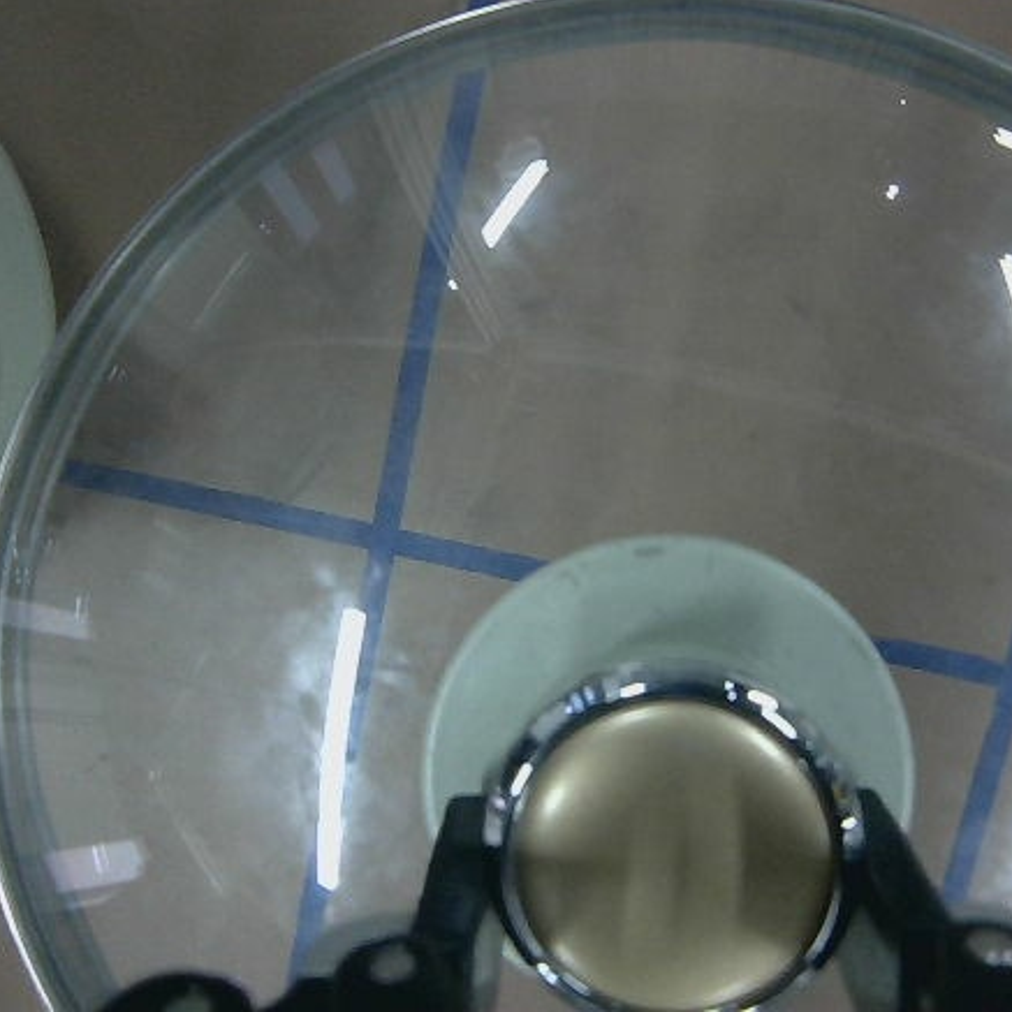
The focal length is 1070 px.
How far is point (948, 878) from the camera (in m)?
0.402
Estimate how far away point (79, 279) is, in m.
0.387
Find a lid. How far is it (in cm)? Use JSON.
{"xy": [776, 272], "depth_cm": 35.8}
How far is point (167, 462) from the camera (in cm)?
36.1
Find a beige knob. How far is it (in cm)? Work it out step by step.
Location: (675, 855)
Endpoints: (512, 854), (834, 854)
Size in the image = 834 − 512 = 322 px
Actual size ≈ 4.1 cm
Depth = focal length × actual size ÷ size in the image = 1070 × 4.1 ÷ 322 = 13.6 cm
